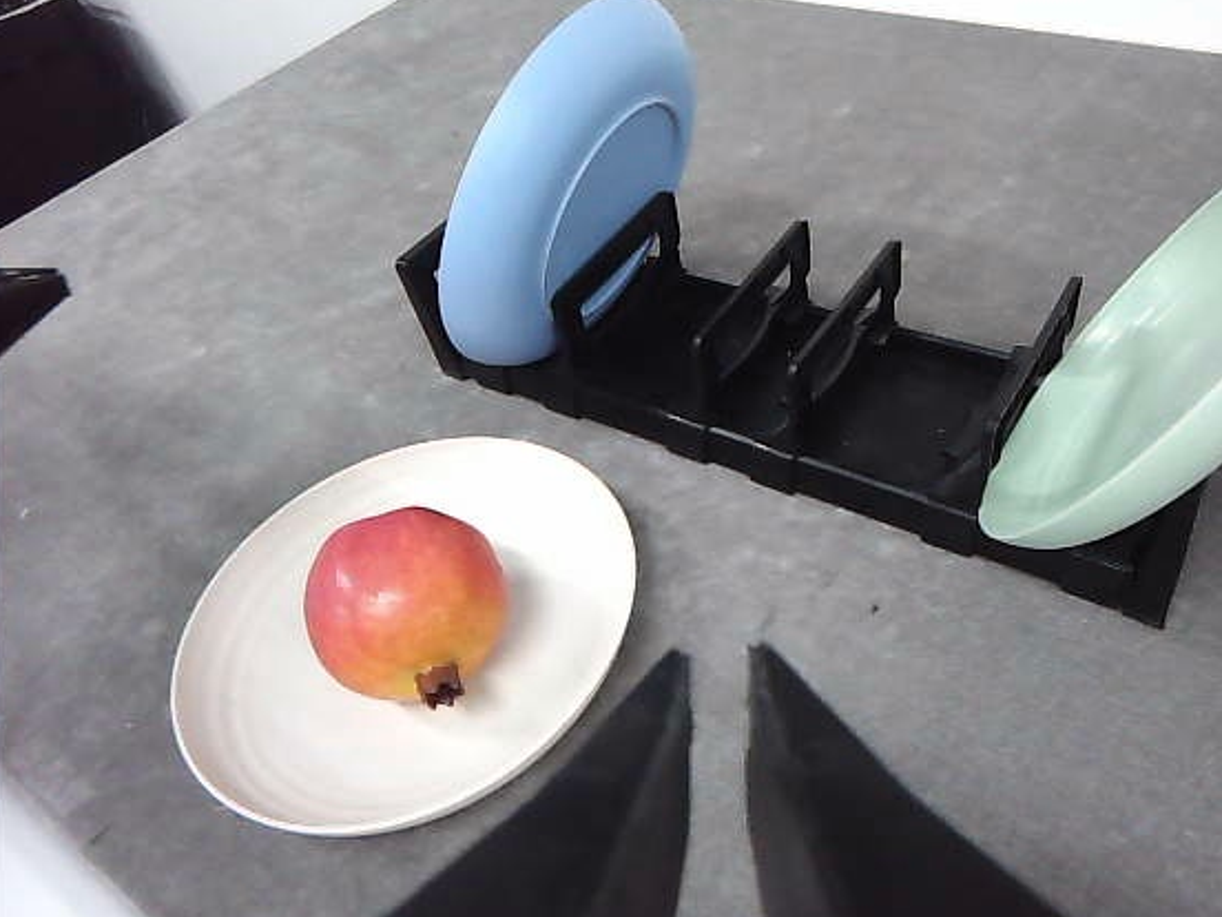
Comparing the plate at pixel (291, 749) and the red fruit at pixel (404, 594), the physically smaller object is the red fruit.
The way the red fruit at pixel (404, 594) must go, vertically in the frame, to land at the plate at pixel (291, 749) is down.
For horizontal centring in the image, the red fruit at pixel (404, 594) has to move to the right.
